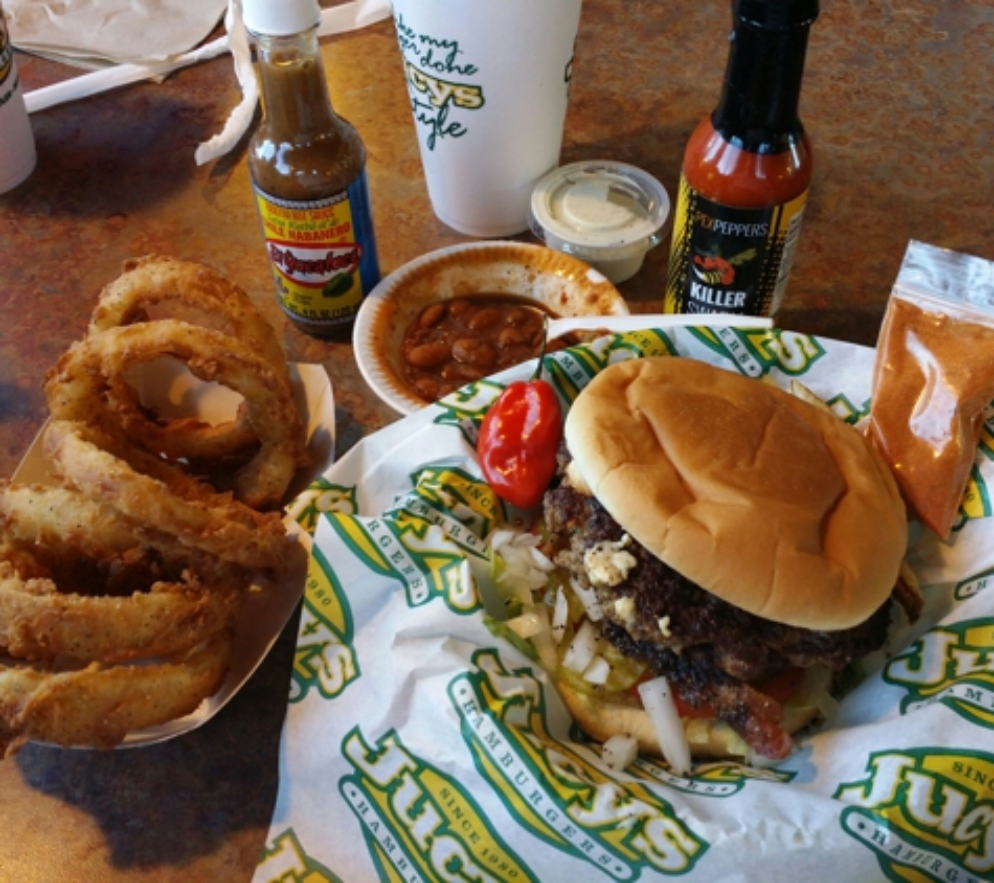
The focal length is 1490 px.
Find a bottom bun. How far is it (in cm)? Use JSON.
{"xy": [643, 731], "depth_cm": 48.9}
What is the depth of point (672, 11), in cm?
84.2
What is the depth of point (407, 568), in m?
0.496
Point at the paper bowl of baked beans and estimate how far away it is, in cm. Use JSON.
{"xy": [469, 317], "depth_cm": 62.8}
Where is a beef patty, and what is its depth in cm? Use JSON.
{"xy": [695, 624], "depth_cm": 48.3}
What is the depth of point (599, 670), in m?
0.497
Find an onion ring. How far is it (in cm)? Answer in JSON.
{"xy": [204, 365], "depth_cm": 52.1}
